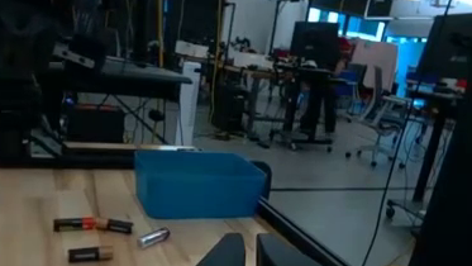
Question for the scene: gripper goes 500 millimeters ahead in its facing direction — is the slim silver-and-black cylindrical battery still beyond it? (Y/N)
N

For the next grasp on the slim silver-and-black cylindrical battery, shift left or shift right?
left

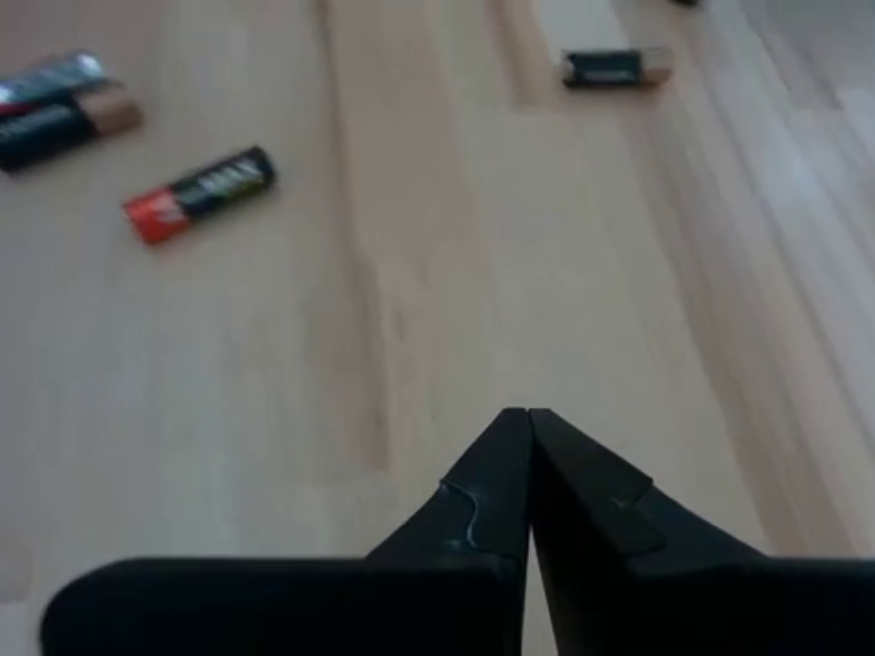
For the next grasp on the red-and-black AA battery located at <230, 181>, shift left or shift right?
left

